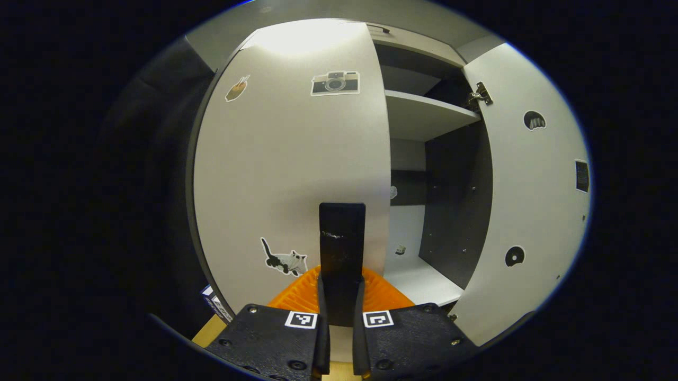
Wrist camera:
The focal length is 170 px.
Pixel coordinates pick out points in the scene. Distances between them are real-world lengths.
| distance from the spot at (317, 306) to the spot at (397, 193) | 48.9 cm. |
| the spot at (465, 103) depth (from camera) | 24.7 cm. |
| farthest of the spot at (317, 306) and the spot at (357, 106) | The spot at (357, 106). |
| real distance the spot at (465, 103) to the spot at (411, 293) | 51.5 cm. |
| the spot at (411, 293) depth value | 30.8 cm. |
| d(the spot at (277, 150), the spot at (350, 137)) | 7.2 cm. |
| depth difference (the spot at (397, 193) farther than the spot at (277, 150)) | 36.4 cm. |
